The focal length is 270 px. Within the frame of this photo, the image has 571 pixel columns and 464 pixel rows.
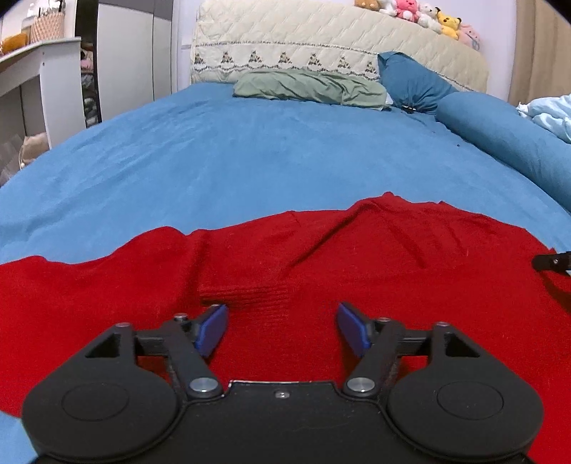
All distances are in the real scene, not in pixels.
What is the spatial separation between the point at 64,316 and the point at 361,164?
381 mm

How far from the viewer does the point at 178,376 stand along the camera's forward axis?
0.209 feet

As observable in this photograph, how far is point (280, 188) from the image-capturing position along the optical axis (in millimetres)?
273

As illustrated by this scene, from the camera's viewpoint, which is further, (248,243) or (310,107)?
(310,107)

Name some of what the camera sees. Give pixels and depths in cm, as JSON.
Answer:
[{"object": "red knit garment", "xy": [357, 257], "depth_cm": 19.4}]

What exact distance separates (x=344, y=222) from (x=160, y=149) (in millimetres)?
297

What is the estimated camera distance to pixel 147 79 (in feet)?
3.30

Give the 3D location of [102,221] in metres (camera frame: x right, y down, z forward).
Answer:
(-0.166, -0.026, 0.203)

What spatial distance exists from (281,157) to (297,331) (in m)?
0.27

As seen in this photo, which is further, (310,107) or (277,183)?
(310,107)

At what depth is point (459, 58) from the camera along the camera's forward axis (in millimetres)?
1016

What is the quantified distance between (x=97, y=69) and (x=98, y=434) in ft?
3.65

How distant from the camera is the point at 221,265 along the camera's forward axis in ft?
0.57

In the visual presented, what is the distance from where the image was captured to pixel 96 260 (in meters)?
0.16

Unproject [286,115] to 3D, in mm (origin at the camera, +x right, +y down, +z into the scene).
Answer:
(5, -332, 602)

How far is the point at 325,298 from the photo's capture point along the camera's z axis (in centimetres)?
15.7

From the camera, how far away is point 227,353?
125 millimetres

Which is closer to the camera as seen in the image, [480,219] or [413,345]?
[413,345]
